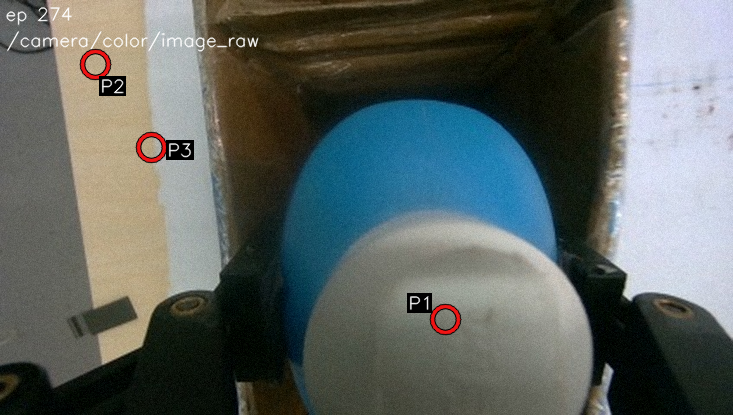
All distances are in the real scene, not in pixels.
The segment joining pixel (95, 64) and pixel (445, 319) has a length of 348 mm.
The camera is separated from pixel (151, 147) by 290 mm.
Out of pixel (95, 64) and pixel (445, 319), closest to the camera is pixel (445, 319).
